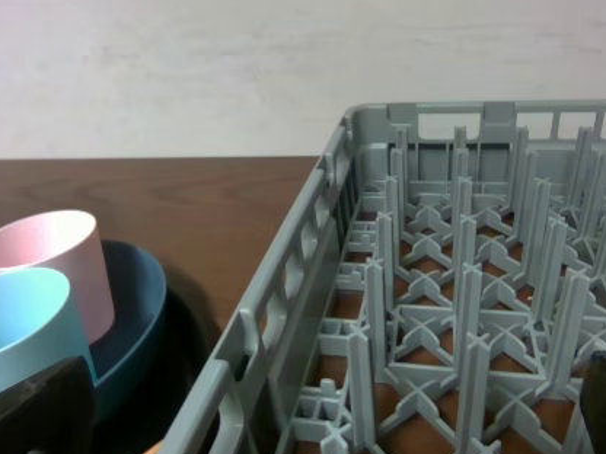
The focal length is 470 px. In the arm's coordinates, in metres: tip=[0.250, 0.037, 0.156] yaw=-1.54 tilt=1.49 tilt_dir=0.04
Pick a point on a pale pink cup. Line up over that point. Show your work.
Pale pink cup: pixel (51, 239)
Spot straight below the gripper: below the picture
Error right in the picture ≈ -0.207 m
Error up in the picture ≈ 0.208 m
Picture right, in the arm's axes = (cos(yaw), sin(yaw)) = (cos(-1.54), sin(-1.54)) = (0.031, -1.000)
Picture up, in the arm's axes = (-sin(yaw), cos(yaw)) = (1.000, 0.031)
Move = error right × picture right + error up × picture up = -0.207 × (0.031, -1.000) + 0.208 × (1.000, 0.031) = (0.202, 0.213) m
New position = tip + move = (0.250, 0.037) + (0.202, 0.213) = (0.452, 0.250) m
Length of the move = √(0.202² + 0.213²) = 0.294 m
Already lined up (within 0.02 m)? 0.294 ≥ 0.02, so no
